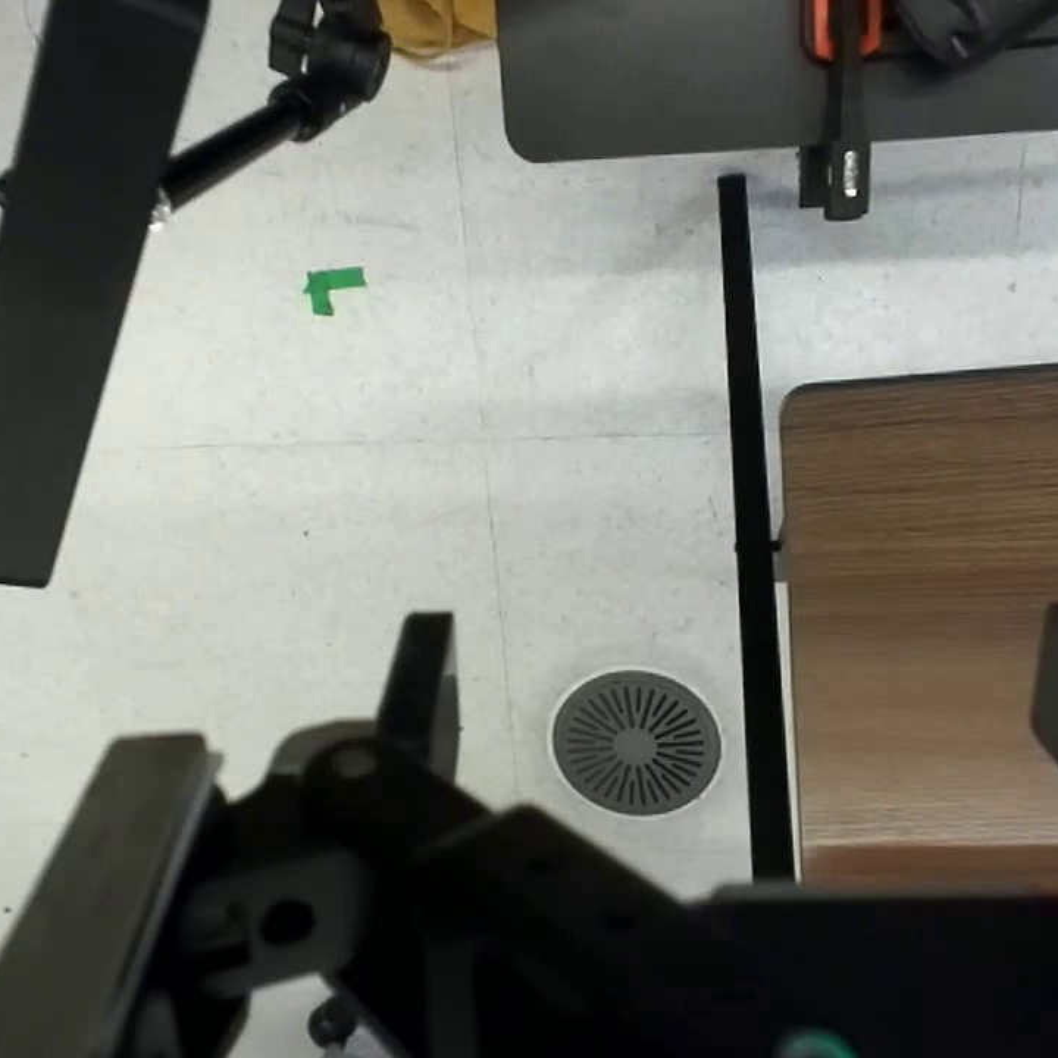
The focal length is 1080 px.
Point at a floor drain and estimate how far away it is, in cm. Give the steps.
Position in the image: (632, 732)
Edges: (551, 744), (719, 744)
Size in pixels = 719 - 551 = 168 px
True size ~ 25.0 cm
Distance from the camera = focal length * true size / size in pixels = 1080 * 25.0 / 168 = 160.7 cm
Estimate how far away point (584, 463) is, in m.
1.44
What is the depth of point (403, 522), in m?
1.50
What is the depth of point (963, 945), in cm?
9.1
